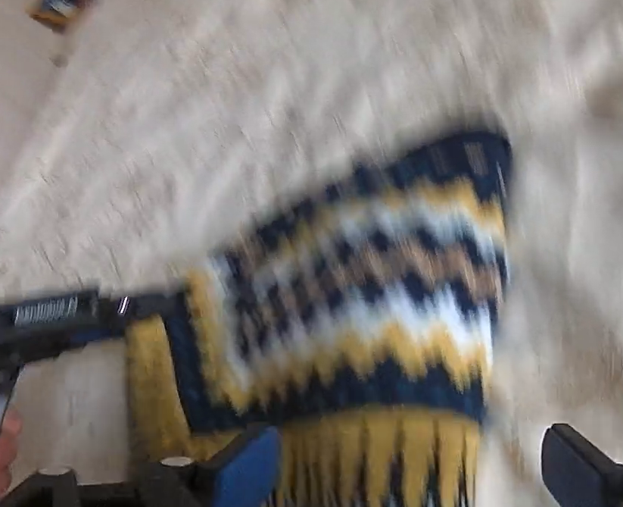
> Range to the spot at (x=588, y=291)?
I'd estimate 21.4 cm.
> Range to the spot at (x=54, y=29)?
I'd estimate 189.0 cm.
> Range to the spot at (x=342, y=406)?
I'd estimate 22.3 cm.
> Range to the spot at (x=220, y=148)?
I'd estimate 47.7 cm.
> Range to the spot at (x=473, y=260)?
I'd estimate 22.6 cm.
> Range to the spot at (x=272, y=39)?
I'd estimate 51.6 cm.
